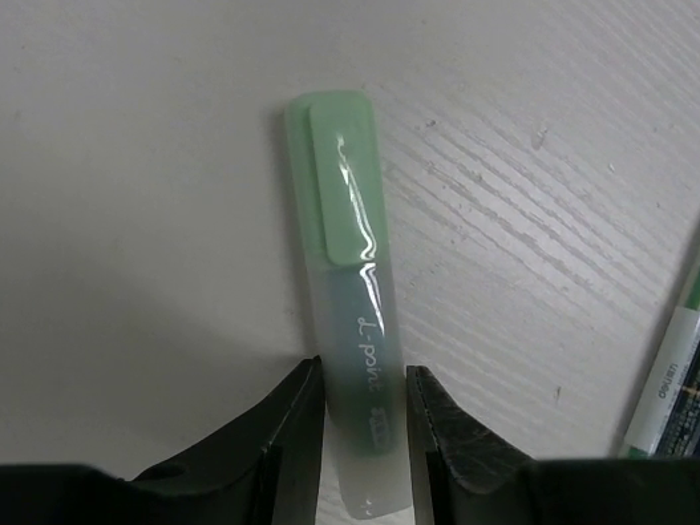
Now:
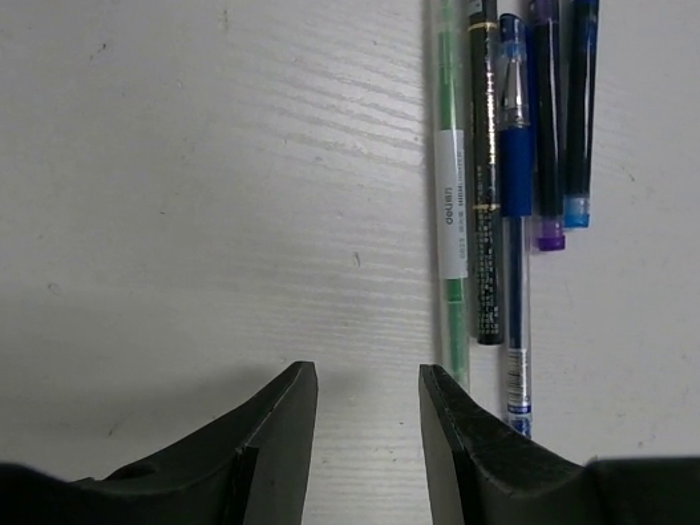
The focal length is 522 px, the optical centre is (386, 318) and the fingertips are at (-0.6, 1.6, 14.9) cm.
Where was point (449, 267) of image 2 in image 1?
[641, 436]
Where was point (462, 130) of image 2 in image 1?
out of view
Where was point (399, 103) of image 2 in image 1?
[655, 266]
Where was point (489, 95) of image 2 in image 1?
out of view
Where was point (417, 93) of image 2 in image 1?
[675, 264]
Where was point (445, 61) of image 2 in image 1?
out of view
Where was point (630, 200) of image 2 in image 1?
out of view
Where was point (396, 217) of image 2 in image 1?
[608, 369]
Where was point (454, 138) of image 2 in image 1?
[698, 321]
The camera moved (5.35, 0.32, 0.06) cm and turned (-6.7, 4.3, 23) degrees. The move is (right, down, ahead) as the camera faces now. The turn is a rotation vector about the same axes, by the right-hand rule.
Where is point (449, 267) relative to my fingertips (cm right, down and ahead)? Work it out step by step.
Match in image 1: (641, 436)
Lens distortion: small
Without the rotation = (641, 436) rotated by (6.7, -4.3, -23) degrees = (606, 276)
Parallax in x = 606 − 449 = 157 px
Pixels from centre = 606 − 386 = 220 px
Depth = (focal length × move right − pixels from centre × move ahead) / parallax = (522 × 5.35 − 220 × 0.06) / 157 = (2792.7 − 13.2) / 157 = 2779.5 / 157 = 17.7 cm
Right of the camera = (x − centre x) × depth / focal length = (449 − 386) × 17.7 / 522 = 2.1 cm
Down from the camera = (y − centre y) × depth / focal length = (267 − 318) × 17.7 / 522 = -1.7 cm
From the fingertips = (right, down, depth) − fingertips = (2.1, -1.7, 17.7) − (-0.6, 1.6, 14.9) = (2.7, -3.3, 2.8) cm
Would the fingertips close on that exact spot? no
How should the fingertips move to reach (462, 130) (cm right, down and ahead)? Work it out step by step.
Match in image 1: out of view, so can't triangulate
Estimated depth ≈ 16.9 cm
Right of the camera = (x − centre x) × depth / focal length = (462 − 386) × 16.9 / 522 = 2.5 cm
Down from the camera = (y − centre y) × depth / focal length = (130 − 318) × 16.9 / 522 = -6.1 cm
From the fingertips = (right, down, depth) − fingertips = (2.5, -6.1, 16.9) − (-0.6, 1.6, 14.9) = (3.1, -7.7, 2.0) cm
Would the fingertips close on that exact spot? no
